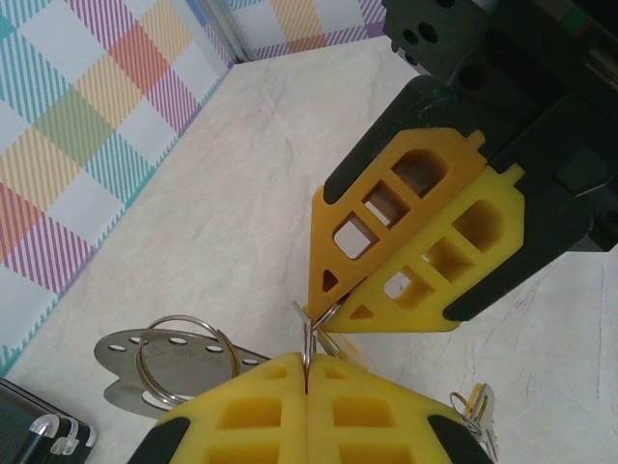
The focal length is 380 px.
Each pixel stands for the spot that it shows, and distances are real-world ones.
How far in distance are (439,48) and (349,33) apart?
716 millimetres

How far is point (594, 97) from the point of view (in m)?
0.078

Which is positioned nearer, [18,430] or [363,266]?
[363,266]

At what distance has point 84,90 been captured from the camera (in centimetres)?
58.6

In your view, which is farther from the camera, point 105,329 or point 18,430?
point 105,329

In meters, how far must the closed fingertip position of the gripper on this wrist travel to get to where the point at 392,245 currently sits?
0.039

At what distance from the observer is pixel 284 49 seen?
812mm

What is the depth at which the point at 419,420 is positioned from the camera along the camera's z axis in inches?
2.46

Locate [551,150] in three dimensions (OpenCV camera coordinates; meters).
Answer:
(0.054, -0.018, 0.082)

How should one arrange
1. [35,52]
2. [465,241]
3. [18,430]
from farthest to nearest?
[35,52]
[18,430]
[465,241]

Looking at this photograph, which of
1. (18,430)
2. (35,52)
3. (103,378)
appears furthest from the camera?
(35,52)

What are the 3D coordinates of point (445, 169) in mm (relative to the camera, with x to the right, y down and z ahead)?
(33, -15, 89)

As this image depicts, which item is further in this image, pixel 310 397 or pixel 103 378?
pixel 103 378

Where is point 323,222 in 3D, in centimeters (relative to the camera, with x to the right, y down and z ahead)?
(0.5, -0.3, 10.0)

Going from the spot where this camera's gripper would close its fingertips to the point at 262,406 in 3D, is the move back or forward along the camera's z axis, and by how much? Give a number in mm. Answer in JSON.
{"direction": "back", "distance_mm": 21}

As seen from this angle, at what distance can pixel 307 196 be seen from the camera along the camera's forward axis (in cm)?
46.0

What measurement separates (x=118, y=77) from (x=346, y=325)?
678 millimetres

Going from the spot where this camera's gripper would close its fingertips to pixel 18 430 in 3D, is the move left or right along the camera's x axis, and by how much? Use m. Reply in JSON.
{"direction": "left", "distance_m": 0.250}

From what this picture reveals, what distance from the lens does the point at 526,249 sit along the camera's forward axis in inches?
3.54

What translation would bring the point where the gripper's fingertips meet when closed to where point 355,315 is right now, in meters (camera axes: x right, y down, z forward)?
(0.014, -0.012, 0.013)

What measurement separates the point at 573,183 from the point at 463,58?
0.124 ft

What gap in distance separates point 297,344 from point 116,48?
0.580 metres

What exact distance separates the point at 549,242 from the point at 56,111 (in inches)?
25.73

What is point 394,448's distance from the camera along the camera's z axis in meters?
0.059

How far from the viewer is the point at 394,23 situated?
105 millimetres

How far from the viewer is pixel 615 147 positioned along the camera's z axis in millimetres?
80
